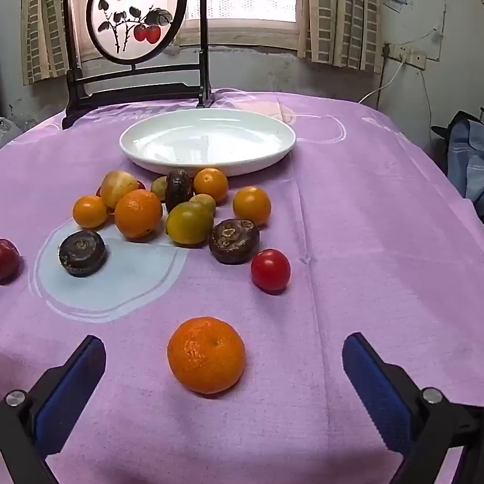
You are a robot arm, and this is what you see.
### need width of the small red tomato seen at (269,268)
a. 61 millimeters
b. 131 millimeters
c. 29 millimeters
c

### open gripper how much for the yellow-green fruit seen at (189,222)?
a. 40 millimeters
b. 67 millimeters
a

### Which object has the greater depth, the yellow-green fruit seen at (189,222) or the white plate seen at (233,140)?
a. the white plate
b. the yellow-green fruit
a

